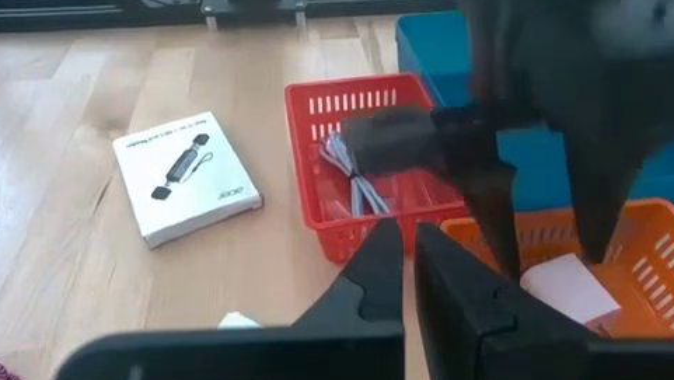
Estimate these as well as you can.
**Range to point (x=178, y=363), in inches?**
1.4 in.

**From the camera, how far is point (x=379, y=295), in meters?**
0.069 m.

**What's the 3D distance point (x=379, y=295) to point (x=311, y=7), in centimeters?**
56.8 cm.

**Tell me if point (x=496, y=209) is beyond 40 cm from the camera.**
Nope.

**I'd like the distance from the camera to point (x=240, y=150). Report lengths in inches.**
16.1 in.

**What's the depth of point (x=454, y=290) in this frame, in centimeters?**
7.1 cm.

